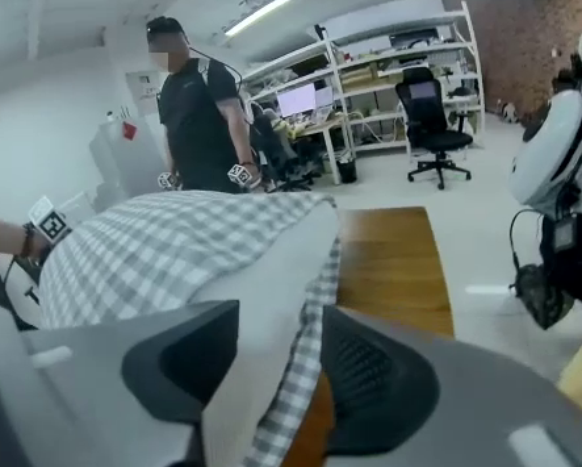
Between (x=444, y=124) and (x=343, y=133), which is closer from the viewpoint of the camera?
(x=444, y=124)

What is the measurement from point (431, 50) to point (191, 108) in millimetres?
3374

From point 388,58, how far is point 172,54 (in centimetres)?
296.6

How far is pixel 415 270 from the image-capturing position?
0.926 feet

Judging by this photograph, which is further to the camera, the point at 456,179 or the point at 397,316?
the point at 456,179

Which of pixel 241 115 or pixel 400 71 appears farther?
pixel 400 71

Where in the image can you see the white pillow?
[258,320]

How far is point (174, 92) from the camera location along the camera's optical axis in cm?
80.7

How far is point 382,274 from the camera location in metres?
0.298

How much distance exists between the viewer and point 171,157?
1.058m

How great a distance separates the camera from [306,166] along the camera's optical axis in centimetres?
255.2

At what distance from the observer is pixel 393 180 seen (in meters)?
2.085

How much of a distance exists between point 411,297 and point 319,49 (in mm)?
3821

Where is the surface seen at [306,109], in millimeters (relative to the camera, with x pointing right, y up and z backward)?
(242, 1792, -2510)

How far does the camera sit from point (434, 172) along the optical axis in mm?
1938

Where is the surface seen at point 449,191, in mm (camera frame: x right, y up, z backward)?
(1600, 364, -1639)

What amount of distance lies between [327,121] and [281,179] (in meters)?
0.971

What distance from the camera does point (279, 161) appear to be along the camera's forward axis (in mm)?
2231
